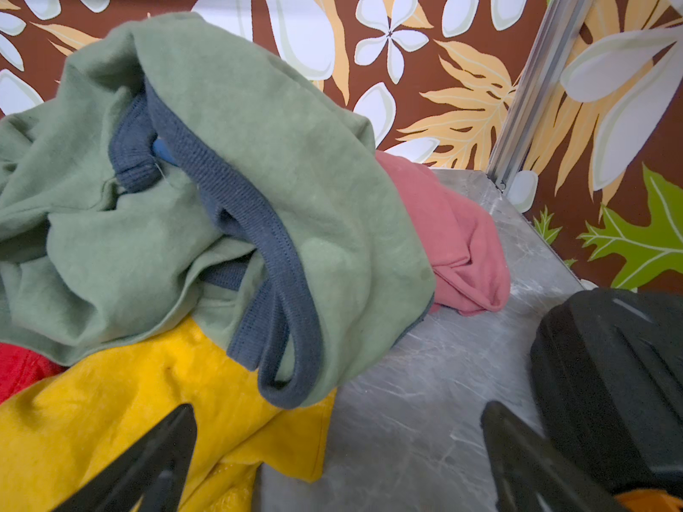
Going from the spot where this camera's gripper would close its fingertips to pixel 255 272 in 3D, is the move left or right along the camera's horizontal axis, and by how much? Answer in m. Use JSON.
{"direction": "left", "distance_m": 0.042}

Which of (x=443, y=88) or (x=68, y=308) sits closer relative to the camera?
(x=68, y=308)

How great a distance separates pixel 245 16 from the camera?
1.165 ft

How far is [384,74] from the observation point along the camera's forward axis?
1.327 ft

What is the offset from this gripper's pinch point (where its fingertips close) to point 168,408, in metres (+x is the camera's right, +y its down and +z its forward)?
(-0.079, 0.018, 0.040)

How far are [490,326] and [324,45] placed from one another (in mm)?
376

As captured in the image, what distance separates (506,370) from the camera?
0.22 m

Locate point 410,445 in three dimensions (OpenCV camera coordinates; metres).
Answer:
(0.042, 0.109, 0.178)

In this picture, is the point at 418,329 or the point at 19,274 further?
the point at 418,329

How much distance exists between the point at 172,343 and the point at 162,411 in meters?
0.03

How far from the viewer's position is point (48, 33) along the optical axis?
354 millimetres

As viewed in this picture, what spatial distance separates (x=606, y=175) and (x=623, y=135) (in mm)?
40

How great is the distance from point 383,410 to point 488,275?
0.427ft

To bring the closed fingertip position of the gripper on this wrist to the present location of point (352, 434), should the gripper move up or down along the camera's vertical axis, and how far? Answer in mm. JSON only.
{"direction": "down", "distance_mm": 54}

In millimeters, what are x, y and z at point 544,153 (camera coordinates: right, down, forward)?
(295, -140, 422)

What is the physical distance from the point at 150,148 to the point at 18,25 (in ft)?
1.44

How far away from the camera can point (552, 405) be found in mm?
178

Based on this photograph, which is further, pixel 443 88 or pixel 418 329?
pixel 443 88

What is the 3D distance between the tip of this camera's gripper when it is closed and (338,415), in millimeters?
104

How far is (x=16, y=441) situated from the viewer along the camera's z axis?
0.362 ft

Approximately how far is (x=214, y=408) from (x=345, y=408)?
0.09m

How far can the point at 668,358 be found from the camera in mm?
152

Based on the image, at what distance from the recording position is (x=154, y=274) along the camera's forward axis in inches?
4.88

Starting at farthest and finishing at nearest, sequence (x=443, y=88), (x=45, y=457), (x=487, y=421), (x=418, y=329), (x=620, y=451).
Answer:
(x=443, y=88), (x=418, y=329), (x=620, y=451), (x=45, y=457), (x=487, y=421)

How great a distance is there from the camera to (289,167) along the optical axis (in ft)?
0.38

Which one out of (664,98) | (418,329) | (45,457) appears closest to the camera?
(45,457)

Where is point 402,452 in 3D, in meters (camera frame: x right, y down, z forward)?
(0.037, 0.112, 0.175)
